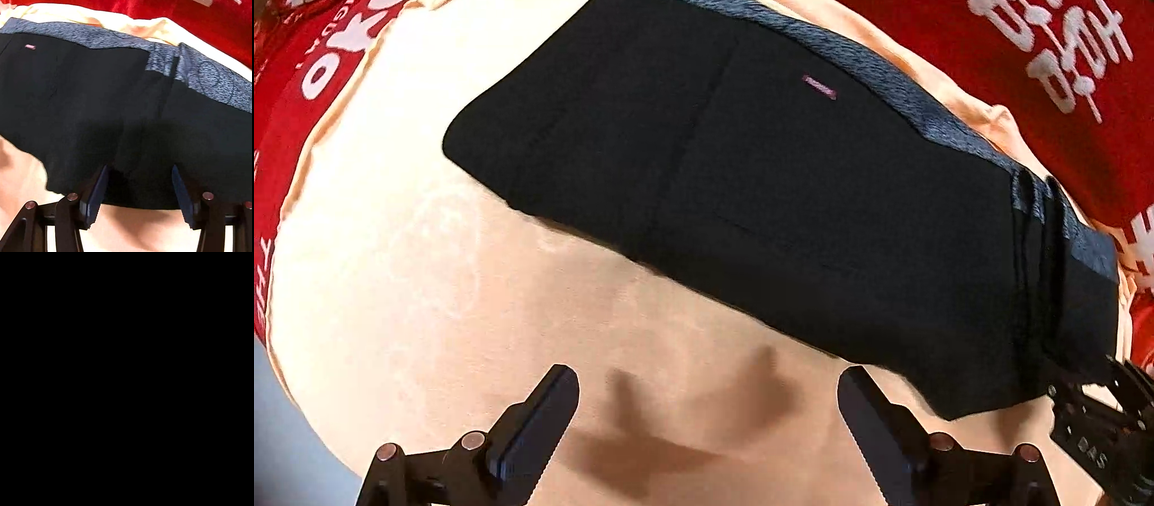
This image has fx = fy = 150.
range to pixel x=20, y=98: 176 mm
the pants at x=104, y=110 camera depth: 158 mm
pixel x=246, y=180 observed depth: 123 mm
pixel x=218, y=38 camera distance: 170 mm
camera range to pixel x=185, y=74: 154 mm
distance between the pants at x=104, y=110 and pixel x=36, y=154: 105 mm
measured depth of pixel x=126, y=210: 133 mm
